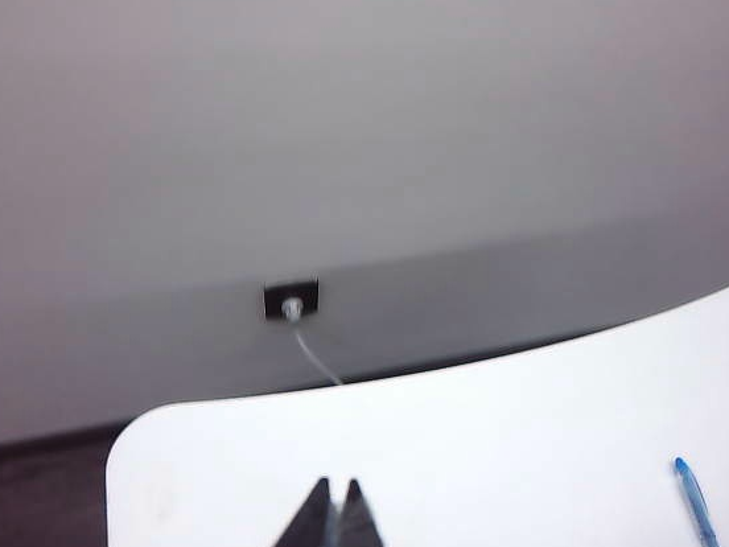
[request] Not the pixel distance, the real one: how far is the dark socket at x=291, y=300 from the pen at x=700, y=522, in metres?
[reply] 0.68 metres.
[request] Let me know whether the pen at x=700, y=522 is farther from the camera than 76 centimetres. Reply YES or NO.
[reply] NO.
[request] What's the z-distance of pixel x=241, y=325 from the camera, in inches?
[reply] 41 inches.
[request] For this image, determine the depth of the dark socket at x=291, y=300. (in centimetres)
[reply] 101 centimetres.
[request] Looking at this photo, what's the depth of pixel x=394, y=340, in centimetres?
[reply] 119 centimetres.
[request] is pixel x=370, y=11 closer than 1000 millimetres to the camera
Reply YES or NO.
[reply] YES.
